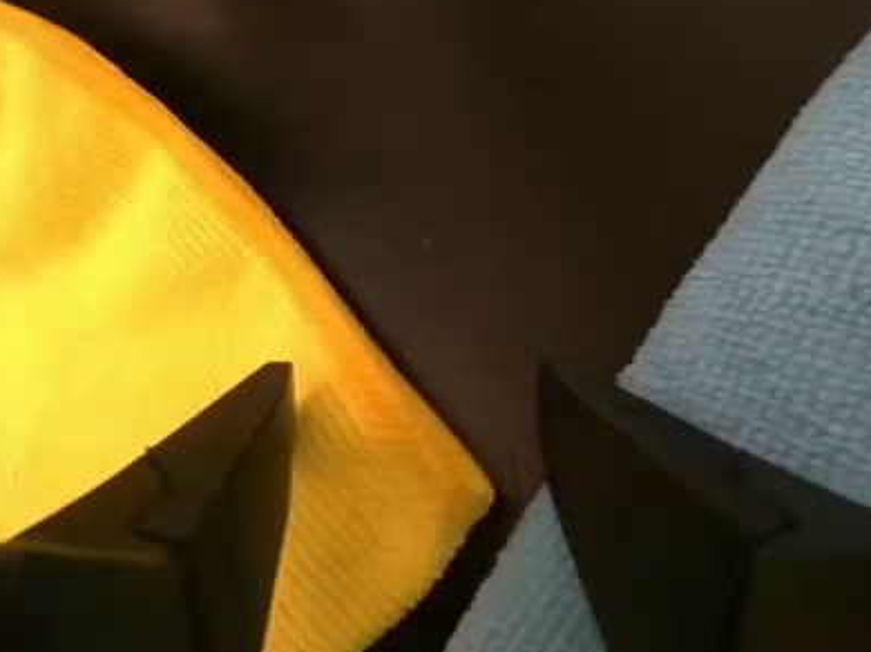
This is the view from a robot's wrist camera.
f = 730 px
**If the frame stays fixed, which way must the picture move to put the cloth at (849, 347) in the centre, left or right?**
left

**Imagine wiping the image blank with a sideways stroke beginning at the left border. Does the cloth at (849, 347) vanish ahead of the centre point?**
no

